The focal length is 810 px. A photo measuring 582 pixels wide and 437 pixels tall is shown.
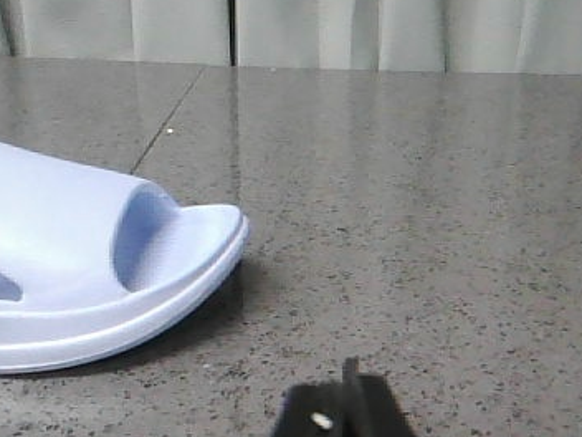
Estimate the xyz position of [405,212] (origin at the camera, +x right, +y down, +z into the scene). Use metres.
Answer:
(0.061, -0.003, 0.430)

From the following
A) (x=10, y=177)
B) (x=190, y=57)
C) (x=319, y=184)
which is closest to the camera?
(x=10, y=177)

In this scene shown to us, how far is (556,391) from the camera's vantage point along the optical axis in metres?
0.282

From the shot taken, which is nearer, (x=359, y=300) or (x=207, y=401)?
(x=207, y=401)

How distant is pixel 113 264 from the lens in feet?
0.973

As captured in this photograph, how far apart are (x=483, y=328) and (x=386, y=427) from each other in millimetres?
233

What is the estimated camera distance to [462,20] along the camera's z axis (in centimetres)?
71.1

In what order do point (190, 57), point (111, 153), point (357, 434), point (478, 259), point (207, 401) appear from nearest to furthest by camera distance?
point (357, 434)
point (207, 401)
point (478, 259)
point (111, 153)
point (190, 57)

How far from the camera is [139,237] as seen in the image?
33.6cm

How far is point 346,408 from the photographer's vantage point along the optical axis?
102mm

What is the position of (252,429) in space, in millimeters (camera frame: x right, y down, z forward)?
(-12, 68, 263)

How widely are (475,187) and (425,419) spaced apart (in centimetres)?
22.4

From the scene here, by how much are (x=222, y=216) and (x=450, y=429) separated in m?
0.135

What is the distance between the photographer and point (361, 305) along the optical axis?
0.338 metres

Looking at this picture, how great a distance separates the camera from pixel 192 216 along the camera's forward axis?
0.357 metres

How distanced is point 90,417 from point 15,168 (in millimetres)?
111

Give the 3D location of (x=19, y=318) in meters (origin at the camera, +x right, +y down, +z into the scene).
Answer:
(-0.094, 0.035, 0.287)

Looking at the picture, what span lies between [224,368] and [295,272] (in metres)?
0.081

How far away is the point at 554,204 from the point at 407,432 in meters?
0.371

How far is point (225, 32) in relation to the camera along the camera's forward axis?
73.4cm

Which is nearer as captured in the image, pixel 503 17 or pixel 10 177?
pixel 10 177

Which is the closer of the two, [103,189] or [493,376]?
[493,376]

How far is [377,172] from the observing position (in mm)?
487
